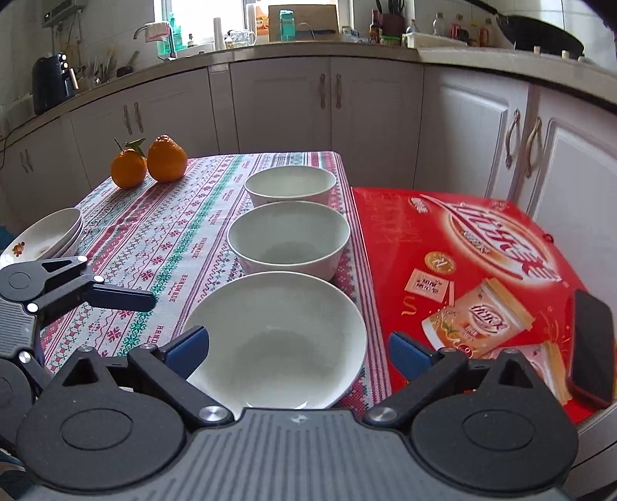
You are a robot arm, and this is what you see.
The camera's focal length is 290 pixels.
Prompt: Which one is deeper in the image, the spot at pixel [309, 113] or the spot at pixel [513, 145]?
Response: The spot at pixel [309, 113]

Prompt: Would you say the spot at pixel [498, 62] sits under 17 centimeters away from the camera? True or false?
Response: False

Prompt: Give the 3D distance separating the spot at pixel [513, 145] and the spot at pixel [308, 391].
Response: 67.7 centimeters

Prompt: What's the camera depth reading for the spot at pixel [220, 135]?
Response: 106.2 centimeters

